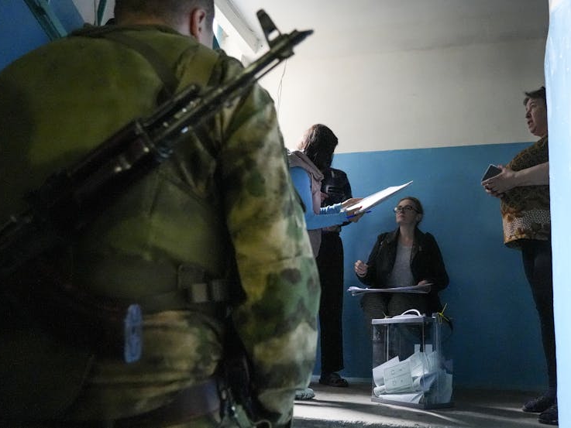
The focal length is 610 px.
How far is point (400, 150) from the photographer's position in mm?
4030

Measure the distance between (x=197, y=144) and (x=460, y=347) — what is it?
131 inches

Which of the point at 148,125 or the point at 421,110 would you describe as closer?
the point at 148,125

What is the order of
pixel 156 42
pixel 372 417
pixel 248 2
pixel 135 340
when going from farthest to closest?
1. pixel 248 2
2. pixel 372 417
3. pixel 156 42
4. pixel 135 340

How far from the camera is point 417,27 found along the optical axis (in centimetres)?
390

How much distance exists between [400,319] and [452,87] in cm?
193

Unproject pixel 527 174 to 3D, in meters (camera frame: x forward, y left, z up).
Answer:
(2.23, -0.87, 0.14)

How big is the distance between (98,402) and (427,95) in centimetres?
371

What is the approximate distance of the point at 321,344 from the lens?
320cm

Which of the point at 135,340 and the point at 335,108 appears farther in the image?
the point at 335,108

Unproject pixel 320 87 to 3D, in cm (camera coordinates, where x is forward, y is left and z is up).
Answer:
(429, -24, 89)

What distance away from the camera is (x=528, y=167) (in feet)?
7.54

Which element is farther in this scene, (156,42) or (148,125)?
(156,42)

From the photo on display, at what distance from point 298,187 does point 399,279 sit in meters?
1.54

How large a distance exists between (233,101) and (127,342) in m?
0.28

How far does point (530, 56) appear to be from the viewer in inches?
156

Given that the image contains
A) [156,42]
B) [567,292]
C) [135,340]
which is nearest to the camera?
[135,340]

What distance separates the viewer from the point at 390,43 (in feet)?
13.5

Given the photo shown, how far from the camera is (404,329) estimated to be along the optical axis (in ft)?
9.20

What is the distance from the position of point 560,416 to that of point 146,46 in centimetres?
139

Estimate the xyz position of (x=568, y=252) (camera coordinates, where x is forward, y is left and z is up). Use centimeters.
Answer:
(150, -69, -9)

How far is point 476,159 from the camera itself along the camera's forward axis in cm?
389

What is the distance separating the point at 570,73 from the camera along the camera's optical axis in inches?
58.4
